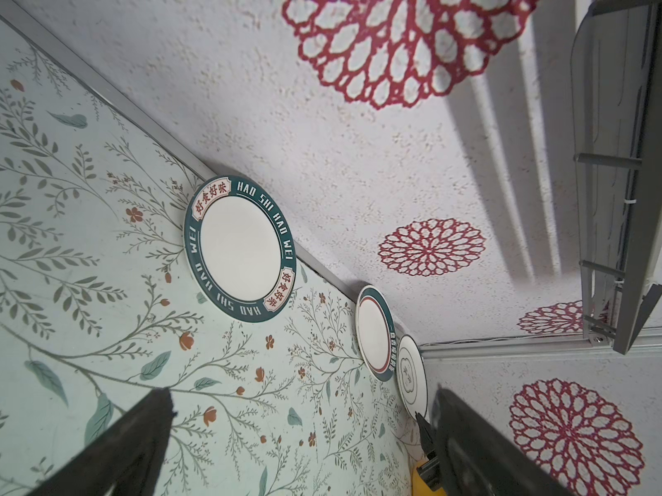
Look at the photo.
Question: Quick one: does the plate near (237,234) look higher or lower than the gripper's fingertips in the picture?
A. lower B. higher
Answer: B

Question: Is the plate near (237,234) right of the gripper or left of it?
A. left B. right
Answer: A

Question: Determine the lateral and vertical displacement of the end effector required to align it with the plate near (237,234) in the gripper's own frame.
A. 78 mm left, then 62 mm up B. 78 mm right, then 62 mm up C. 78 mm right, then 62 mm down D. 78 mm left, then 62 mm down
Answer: D

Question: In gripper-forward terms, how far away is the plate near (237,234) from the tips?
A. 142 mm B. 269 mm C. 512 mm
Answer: B

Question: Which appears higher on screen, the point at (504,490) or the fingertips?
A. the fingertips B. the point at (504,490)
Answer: A

